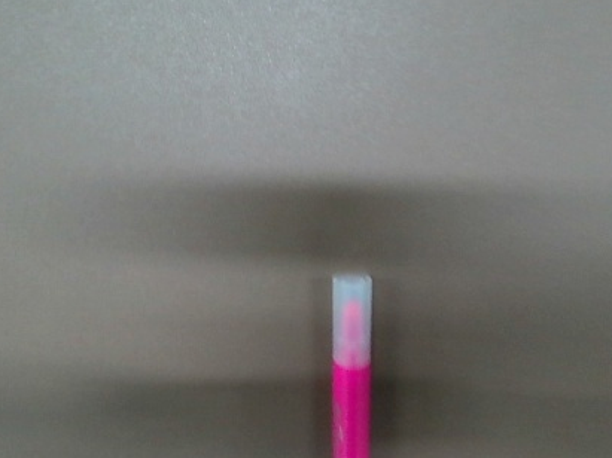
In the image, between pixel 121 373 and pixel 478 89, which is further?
pixel 121 373

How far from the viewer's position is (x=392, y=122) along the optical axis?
220 mm

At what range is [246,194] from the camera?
22.5cm

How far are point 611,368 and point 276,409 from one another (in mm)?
144

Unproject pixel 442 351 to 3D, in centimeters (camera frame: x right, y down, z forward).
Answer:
(5.7, 5.2, 23.8)

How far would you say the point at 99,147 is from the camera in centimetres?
22.1

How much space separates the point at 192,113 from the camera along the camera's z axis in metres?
0.219

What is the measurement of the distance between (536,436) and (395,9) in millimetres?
186

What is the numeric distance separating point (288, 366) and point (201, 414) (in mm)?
44

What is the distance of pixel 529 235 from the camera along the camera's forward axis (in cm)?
22.9

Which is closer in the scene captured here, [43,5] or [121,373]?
[43,5]

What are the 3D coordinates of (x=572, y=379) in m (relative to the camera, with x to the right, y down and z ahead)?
(0.114, 0.065, 0.241)

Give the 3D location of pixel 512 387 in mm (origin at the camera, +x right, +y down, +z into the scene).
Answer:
(88, 68, 241)

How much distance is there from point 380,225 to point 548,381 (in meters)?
0.101

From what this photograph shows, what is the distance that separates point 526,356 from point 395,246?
0.244ft

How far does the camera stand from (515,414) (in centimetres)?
24.4

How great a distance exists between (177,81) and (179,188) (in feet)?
0.129

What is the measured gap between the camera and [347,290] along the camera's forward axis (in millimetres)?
229

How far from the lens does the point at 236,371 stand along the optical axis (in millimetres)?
240

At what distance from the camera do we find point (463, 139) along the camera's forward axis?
0.221 m

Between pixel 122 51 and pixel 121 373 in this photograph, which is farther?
pixel 121 373
